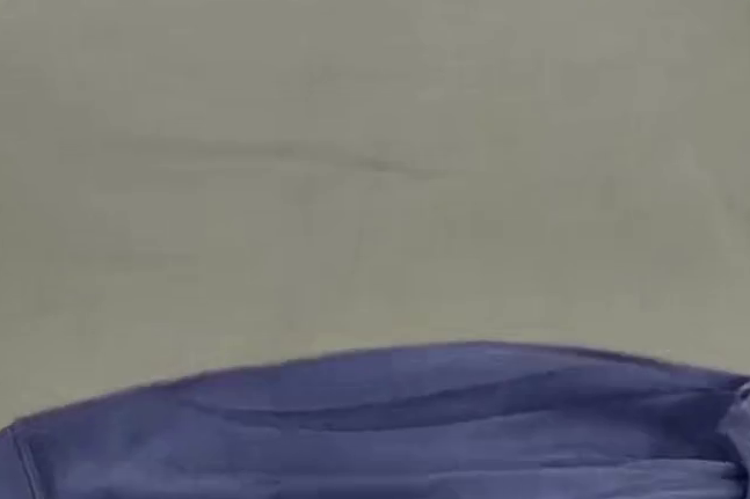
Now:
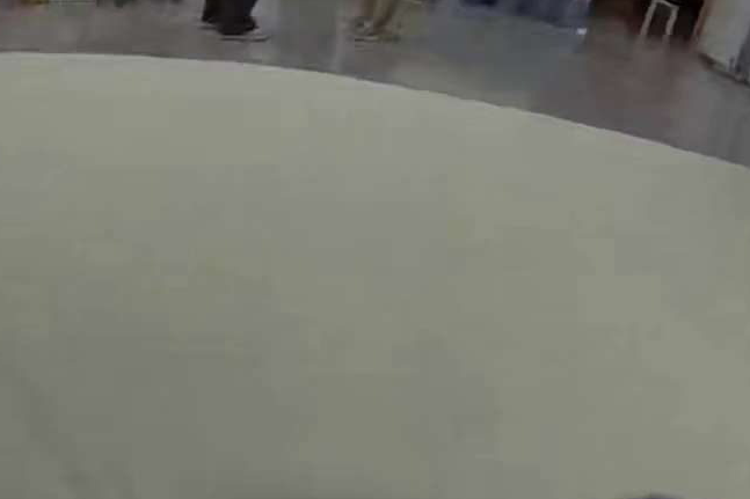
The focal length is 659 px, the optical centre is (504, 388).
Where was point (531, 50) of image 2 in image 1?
out of view
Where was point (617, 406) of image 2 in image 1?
[543, 93]
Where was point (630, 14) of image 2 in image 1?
out of view
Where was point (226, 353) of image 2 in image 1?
[100, 46]
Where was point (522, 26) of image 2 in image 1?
out of view
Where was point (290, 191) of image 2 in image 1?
out of view
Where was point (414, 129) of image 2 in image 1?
out of view
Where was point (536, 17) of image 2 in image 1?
out of view
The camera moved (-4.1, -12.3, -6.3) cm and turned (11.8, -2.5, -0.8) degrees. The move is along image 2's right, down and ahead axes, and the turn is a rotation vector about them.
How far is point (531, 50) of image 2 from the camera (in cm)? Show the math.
Same point in image 1: out of view, so can't triangulate
Estimated depth ≈ 436.3 cm
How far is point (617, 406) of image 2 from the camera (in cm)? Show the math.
Same point in image 1: (543, 93)
Lens distortion: too large to triangulate
Estimated depth ≈ 50.6 cm
